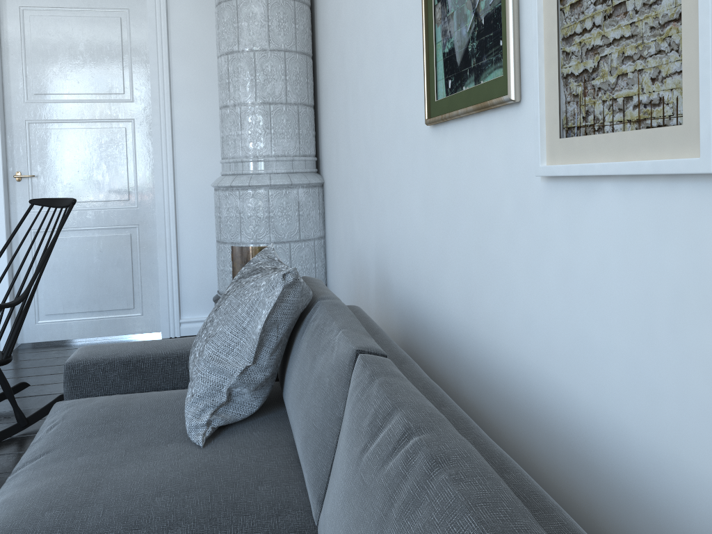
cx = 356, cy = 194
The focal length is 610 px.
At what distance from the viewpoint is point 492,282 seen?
1420 millimetres

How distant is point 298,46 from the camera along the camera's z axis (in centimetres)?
372

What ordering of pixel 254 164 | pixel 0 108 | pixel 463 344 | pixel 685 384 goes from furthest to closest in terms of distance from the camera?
pixel 0 108 > pixel 254 164 > pixel 463 344 > pixel 685 384

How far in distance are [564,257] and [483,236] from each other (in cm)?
36

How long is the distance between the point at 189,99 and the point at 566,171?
3500mm

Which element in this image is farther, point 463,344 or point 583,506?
point 463,344

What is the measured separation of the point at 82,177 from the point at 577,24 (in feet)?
12.3

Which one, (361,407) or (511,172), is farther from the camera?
(511,172)

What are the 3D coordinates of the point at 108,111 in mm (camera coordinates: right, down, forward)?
(-1661, -552, 4103)

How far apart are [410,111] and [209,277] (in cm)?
266

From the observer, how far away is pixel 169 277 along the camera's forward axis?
4.14m

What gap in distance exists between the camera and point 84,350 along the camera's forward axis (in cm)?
216

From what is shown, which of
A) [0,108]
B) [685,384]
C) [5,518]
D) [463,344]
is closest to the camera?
[685,384]

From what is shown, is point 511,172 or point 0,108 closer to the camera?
point 511,172

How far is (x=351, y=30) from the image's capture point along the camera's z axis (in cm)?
286

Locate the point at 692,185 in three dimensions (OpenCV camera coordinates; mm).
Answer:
(437, -11, 797)

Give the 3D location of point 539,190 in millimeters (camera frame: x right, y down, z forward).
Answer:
(356, -7, 1187)

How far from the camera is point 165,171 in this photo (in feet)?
13.5

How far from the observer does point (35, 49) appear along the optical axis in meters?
4.00

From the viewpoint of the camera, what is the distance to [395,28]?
2.13 m

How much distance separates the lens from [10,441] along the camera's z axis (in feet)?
8.42

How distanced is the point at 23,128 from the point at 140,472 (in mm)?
3220

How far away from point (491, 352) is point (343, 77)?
1.94m
